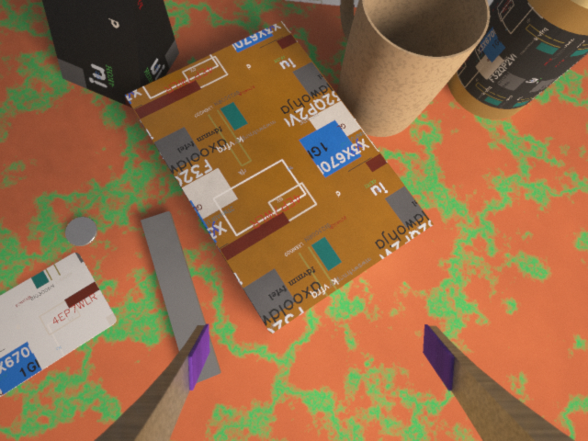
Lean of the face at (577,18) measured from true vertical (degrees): 0
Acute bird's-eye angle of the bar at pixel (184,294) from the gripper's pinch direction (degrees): 69
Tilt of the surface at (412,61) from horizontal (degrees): 90
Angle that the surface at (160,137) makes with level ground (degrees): 0
